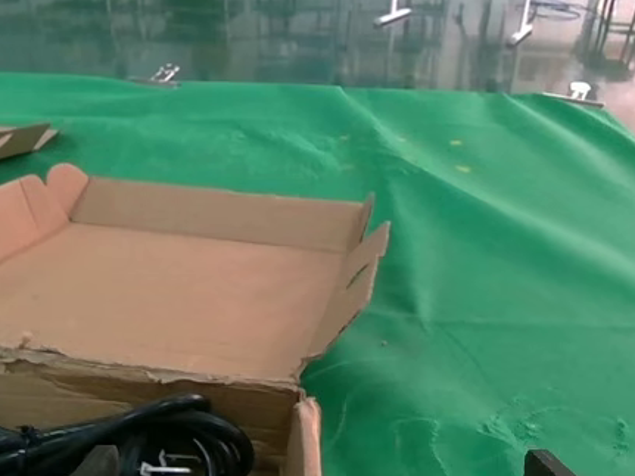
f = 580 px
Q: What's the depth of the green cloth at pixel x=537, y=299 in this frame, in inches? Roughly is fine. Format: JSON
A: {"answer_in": 15}
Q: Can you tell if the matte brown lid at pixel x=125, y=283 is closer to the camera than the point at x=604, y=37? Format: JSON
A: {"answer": true}
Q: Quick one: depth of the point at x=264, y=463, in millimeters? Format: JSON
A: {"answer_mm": 261}
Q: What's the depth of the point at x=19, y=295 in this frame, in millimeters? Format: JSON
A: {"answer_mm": 339}
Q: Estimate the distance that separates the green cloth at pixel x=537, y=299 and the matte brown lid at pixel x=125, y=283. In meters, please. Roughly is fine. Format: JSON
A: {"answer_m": 0.26}
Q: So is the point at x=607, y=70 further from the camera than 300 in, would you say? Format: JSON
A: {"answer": false}
